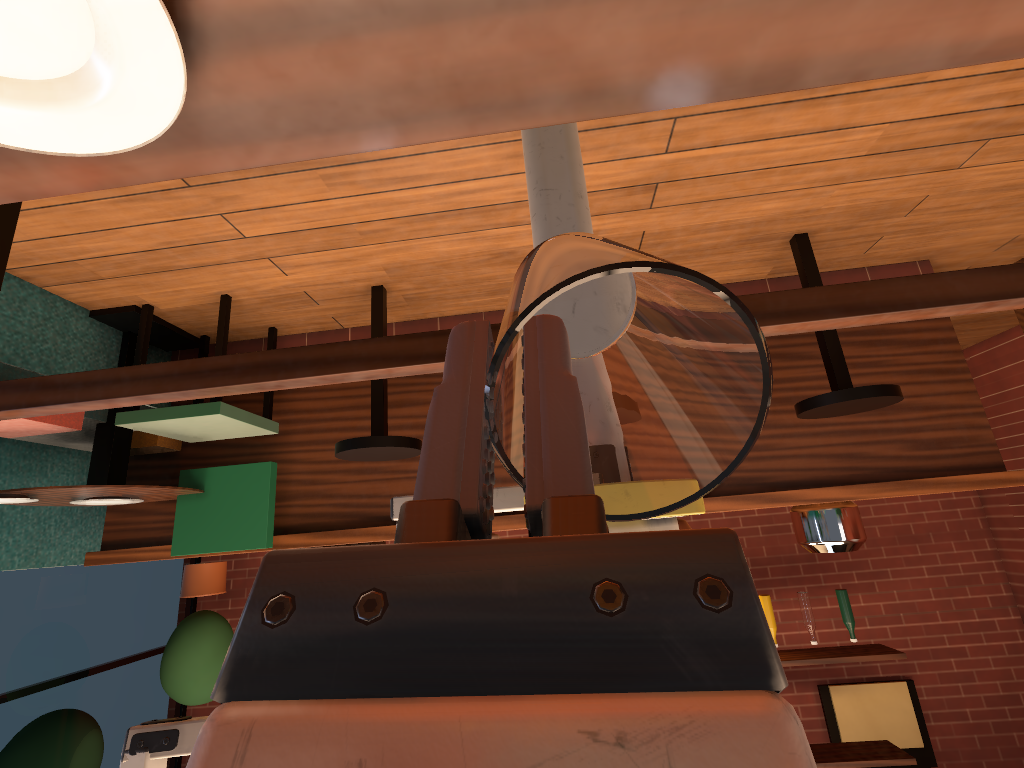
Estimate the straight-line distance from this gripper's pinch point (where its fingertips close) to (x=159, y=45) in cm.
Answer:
21.8

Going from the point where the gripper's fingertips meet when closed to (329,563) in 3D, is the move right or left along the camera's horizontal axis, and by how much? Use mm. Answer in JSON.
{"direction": "left", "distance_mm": 26}

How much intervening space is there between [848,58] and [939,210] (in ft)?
7.12

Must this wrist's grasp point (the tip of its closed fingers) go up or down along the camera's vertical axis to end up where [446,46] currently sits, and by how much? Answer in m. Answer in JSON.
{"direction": "up", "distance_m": 0.154}

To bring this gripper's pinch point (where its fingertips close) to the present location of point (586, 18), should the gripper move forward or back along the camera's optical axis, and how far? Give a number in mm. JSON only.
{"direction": "forward", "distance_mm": 102}

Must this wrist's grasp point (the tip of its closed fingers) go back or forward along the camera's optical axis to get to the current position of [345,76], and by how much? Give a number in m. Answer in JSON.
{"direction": "forward", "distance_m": 0.121}

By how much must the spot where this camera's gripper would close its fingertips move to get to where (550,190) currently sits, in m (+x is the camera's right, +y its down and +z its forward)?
(0.057, -0.274, 0.592)

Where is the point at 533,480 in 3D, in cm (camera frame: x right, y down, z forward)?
(0.4, 1.8, 8.9)

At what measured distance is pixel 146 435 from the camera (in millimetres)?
2214

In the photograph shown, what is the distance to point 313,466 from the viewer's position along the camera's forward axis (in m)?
2.25

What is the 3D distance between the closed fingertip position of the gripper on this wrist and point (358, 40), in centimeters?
19.8

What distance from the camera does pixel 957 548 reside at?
355.1 cm

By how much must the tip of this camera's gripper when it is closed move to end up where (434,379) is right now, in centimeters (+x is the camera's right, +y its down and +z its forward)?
(-36.5, -1.0, 218.0)

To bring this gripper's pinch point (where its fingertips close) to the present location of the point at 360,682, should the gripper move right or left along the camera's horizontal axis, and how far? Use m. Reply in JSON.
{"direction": "left", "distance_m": 0.018}

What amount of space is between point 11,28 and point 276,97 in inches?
4.06

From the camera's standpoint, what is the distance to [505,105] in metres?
0.28

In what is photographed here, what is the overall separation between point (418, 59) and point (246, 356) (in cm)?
75.0

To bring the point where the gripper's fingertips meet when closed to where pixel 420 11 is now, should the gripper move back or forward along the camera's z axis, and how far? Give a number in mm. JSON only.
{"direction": "forward", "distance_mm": 93}

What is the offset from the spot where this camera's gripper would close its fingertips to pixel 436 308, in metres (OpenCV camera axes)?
(-0.350, -0.340, 2.143)

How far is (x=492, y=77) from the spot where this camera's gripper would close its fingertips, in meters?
0.20
